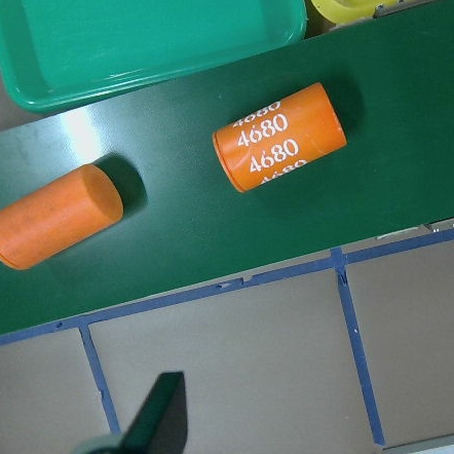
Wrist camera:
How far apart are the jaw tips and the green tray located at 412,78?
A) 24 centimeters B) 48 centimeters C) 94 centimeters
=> A)
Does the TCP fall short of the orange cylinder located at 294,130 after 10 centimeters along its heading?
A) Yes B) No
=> A)
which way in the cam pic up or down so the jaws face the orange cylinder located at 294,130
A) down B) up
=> B)
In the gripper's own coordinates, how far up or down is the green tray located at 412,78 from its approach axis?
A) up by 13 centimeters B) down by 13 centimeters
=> A)
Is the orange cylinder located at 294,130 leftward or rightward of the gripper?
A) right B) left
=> B)
